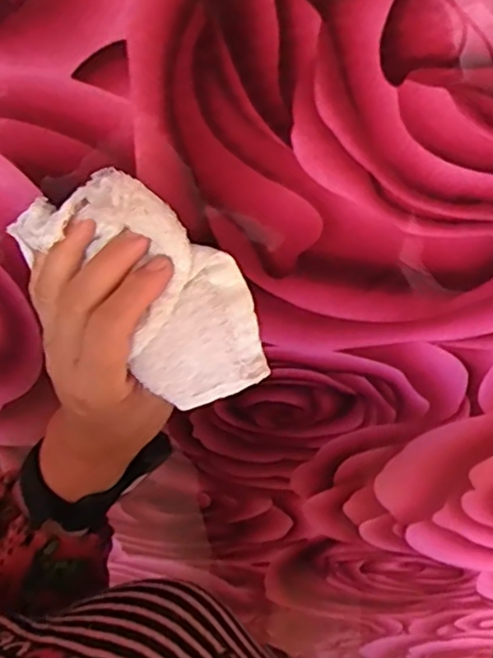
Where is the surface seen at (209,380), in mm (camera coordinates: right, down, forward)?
(-19, 27, 339)

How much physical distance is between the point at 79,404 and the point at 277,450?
22.3 cm

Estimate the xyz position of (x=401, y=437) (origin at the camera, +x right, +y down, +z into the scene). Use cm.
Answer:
(11.9, 8.4, 49.6)

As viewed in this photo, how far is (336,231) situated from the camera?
0.337 meters

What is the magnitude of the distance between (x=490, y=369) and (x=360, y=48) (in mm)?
242

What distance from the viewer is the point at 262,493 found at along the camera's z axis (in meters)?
0.604

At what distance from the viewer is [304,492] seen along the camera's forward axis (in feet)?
1.937

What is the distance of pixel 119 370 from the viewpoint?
0.333 meters

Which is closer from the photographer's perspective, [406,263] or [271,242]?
[406,263]

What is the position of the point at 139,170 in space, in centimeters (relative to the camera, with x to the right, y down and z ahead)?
(-5.1, -7.6, 31.3)

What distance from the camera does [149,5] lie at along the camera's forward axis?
254 mm

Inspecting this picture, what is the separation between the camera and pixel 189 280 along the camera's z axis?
34.0 centimetres

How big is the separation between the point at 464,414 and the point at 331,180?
0.230 m

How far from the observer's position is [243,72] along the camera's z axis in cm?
26.9

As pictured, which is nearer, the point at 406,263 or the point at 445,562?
the point at 406,263

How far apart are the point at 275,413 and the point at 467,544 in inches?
11.83

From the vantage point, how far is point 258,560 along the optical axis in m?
0.743

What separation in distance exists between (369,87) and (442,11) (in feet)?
0.134

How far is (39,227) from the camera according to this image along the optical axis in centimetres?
32.6

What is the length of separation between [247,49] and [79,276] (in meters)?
0.137

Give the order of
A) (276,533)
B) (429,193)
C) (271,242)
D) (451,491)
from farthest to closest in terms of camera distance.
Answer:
(276,533)
(451,491)
(271,242)
(429,193)

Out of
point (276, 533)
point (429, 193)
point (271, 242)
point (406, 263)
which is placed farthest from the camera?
point (276, 533)
